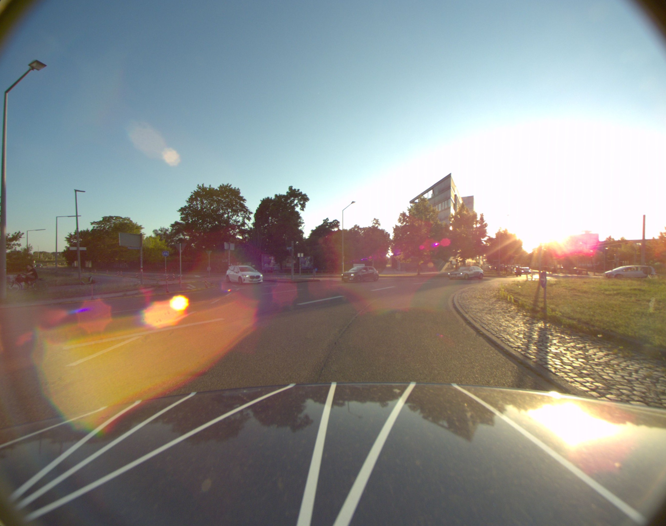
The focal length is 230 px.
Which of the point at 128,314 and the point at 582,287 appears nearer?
the point at 128,314

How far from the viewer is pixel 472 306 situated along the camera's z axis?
8.61m

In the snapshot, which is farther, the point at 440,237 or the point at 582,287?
the point at 440,237

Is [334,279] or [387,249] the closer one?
[334,279]

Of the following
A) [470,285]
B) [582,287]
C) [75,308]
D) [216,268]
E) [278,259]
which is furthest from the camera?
[216,268]

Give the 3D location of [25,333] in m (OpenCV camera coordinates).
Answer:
(-8.12, 1.78, 6.15)

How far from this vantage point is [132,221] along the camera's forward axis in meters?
70.3

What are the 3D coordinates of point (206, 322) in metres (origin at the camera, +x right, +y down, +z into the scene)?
(-3.78, 1.70, 6.94)

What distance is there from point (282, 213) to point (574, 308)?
3775 cm

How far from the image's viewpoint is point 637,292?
979 cm

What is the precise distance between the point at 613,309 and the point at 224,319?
1140cm

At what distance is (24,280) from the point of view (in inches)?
564

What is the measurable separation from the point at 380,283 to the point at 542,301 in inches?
456

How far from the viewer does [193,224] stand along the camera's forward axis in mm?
54861

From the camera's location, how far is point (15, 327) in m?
6.79

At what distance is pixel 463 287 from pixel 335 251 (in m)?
35.7

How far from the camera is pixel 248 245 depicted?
45.5 meters

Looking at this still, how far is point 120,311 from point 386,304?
34.0ft

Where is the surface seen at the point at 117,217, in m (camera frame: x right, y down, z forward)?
(-61.48, -13.53, 66.33)

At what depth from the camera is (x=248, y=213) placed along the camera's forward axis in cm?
5942

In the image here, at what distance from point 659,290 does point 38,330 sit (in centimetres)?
2329

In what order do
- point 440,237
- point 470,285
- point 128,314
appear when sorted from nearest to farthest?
1. point 128,314
2. point 470,285
3. point 440,237

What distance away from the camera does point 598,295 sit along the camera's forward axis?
9511 mm
